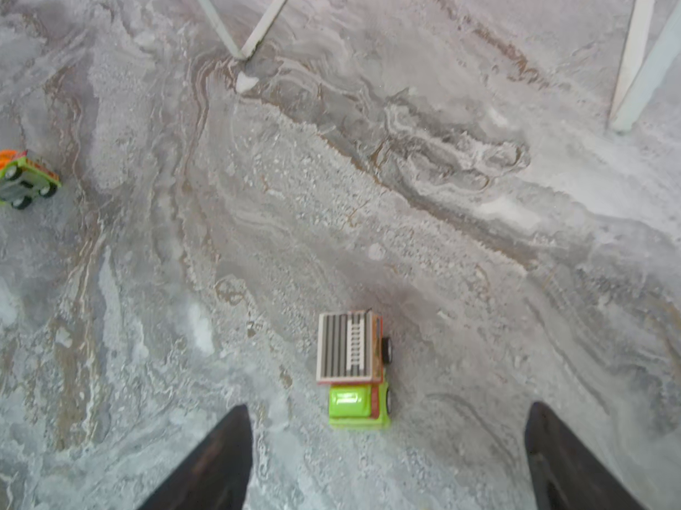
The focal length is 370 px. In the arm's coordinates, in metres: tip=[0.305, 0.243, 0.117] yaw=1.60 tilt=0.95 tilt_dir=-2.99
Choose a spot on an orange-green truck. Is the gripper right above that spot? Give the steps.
Orange-green truck: pixel (16, 180)
Spot straight below the gripper: (421, 424)
Offset right in the image: about -0.286 m
Offset up in the image: about 0.145 m
Image right, in the arm's axes = (cos(yaw), sin(yaw)) = (cos(1.60), sin(1.60)) = (-0.029, 1.000)
Image up, in the arm's axes = (-sin(yaw), cos(yaw)) = (-1.000, -0.029)
Move = offset right * image right + offset up * image up = -0.286 * (-0.029, 1.000) + 0.145 * (-1.000, -0.029) = (-0.137, -0.290) m
Goal = tip + move = (0.305, 0.243) + (-0.137, -0.290) = (0.168, -0.047) m
Distance to move = sqrt((-0.137)^2 + (-0.290)^2) = 0.321 m
Lined up (within 0.02 m)? 0.321 >= 0.02, so no
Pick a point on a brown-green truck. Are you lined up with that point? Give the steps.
Brown-green truck: pixel (354, 372)
Spot straight below the gripper: (421, 424)
Offset right in the image: about -0.027 m
Offset up in the image: about 0.021 m
Image right, in the arm's axes = (cos(yaw), sin(yaw)) = (cos(1.60), sin(1.60)) = (-0.029, 1.000)
Image up, in the arm's axes = (-sin(yaw), cos(yaw)) = (-1.000, -0.029)
Move = offset right * image right + offset up * image up = -0.027 * (-0.029, 1.000) + 0.021 * (-1.000, -0.029) = (-0.020, -0.028) m
Goal = tip + move = (0.305, 0.243) + (-0.020, -0.028) = (0.285, 0.215) m
Distance to move = sqrt((-0.020)^2 + (-0.028)^2) = 0.034 m
Lined up (within 0.02 m)? 0.034 >= 0.02, so no
